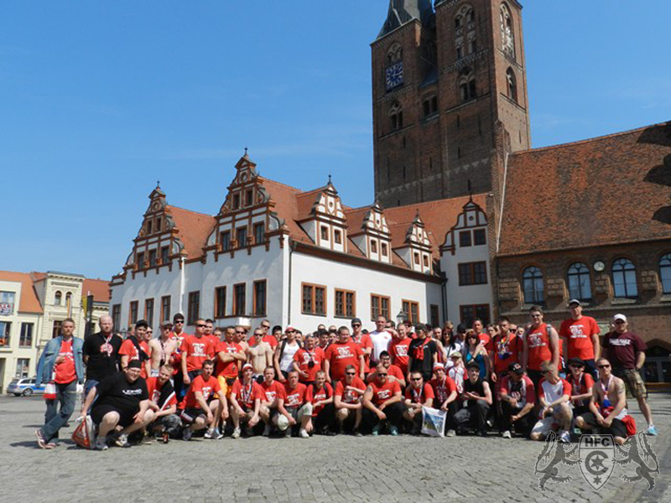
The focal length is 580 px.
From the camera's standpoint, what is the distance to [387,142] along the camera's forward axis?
2463 inches

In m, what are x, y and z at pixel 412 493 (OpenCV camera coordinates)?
(0.77, 2.44, 5.82)

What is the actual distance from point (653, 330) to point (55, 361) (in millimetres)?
28263

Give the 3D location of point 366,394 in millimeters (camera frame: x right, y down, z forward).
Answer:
(579, 2707, 10914)

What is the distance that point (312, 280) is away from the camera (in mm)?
27609

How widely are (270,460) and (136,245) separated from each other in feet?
98.3

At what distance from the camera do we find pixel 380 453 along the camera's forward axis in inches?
332

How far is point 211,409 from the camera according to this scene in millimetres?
10172

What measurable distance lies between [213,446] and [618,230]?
27.6m

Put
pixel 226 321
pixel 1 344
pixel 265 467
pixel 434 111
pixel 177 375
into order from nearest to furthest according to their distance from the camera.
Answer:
pixel 265 467 → pixel 177 375 → pixel 226 321 → pixel 1 344 → pixel 434 111

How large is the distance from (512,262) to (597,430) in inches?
952

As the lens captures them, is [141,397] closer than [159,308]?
Yes

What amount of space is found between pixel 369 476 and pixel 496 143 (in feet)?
113

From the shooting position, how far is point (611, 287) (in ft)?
98.8

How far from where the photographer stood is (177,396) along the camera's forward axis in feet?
34.8

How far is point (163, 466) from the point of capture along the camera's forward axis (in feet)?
23.7

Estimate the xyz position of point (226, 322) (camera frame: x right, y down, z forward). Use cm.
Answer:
(-530, 346, 2814)

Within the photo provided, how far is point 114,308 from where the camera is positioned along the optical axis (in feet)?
119

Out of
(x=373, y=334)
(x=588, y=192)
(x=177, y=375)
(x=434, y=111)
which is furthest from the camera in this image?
(x=434, y=111)

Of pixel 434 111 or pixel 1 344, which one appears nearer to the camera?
pixel 1 344

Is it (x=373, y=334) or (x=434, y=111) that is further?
(x=434, y=111)

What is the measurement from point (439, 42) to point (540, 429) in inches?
2233

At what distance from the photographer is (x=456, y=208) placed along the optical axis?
1602 inches
